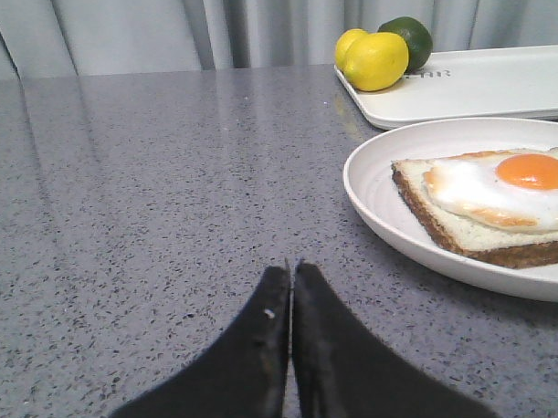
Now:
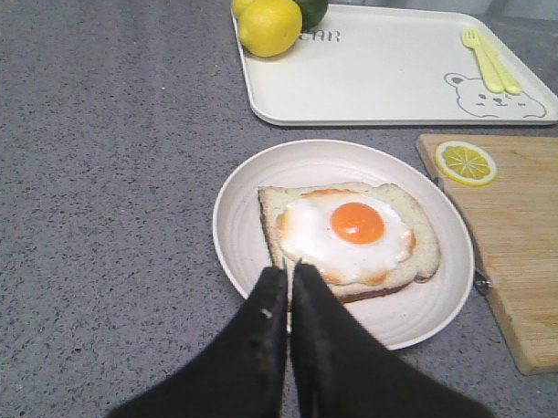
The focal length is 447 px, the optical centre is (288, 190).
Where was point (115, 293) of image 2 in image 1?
[235, 263]
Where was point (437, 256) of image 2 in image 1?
out of view
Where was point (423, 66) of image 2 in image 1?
[554, 83]
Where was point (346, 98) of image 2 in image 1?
[472, 110]
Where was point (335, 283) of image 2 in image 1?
[528, 227]
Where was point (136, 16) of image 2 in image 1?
[246, 84]
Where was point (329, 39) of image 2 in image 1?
[439, 76]
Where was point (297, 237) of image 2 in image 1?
[455, 188]
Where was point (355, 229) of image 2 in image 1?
[535, 178]
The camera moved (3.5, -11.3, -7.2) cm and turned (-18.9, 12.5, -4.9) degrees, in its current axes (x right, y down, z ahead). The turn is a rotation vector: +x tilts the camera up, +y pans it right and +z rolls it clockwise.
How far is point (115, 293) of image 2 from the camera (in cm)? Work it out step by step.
In image 1: (235, 263)
Lens distortion: small
Without the rotation = (235, 263) rotated by (18.9, -12.5, 4.9) degrees = (131, 104)
Disparity in y = 104 - 293 = -189 px
Pixels from centre = 104 - 190 = -86 px
Depth = (focal length * move down - pixels from centre * move ahead) / disparity = (447 * (-11.3) - (-86) * (-7.2)) / (-189) = (-5051.1 - 619.2) / (-189) = -5670.3 / (-189) = 30.0 cm
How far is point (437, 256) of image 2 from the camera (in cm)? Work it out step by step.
In image 1: out of view, so can't triangulate
Depth by eye: about 34.6 cm
